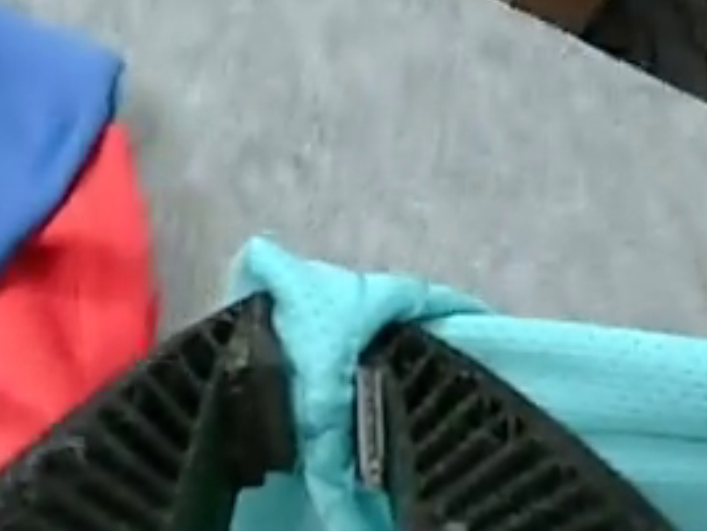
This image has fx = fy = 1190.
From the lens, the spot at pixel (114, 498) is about 10.1 cm away.
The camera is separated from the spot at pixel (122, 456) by 10.6 cm.
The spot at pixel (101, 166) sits 29.8 cm from the camera.
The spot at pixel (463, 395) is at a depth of 11.9 cm.
